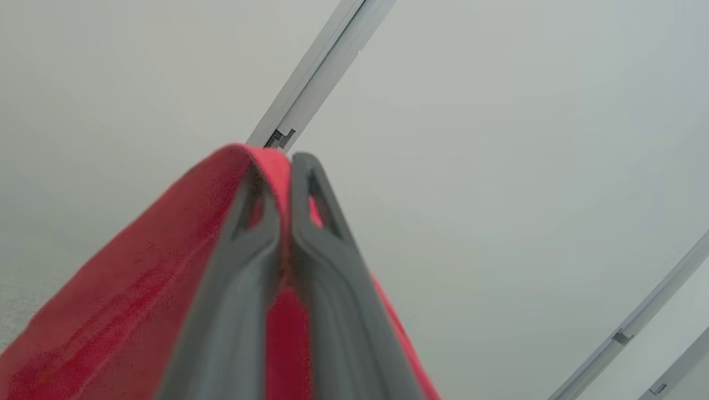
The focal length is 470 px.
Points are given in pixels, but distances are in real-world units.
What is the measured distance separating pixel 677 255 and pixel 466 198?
0.541 meters

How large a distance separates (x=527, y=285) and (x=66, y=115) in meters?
0.875

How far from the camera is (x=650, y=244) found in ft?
3.426

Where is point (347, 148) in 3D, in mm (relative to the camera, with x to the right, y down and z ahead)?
(-12, -82, 746)

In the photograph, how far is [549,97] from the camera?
0.797m

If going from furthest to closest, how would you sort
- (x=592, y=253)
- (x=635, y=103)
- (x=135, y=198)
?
(x=592, y=253)
(x=635, y=103)
(x=135, y=198)

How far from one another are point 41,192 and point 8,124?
10.6 centimetres

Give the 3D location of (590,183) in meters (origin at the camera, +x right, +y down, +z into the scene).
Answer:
(0.425, -0.033, 0.909)

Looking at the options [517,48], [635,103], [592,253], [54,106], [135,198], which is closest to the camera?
[54,106]

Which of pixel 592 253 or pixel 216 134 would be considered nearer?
pixel 216 134

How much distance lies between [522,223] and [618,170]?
20.1 cm

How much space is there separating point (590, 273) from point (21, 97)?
1060mm

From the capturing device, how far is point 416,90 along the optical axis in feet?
2.410

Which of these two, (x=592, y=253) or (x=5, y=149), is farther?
(x=592, y=253)

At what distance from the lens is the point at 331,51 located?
65.9 centimetres

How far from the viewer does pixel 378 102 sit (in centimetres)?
72.4

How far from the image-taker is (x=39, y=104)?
1.826ft

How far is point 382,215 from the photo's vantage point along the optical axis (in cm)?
83.4

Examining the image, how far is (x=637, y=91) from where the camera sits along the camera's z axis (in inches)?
32.94

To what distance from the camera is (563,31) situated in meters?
0.735

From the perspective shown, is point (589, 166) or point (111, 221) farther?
point (589, 166)

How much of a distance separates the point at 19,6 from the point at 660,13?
3.094ft

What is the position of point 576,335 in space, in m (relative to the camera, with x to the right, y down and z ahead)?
(0.473, 0.287, 1.114)
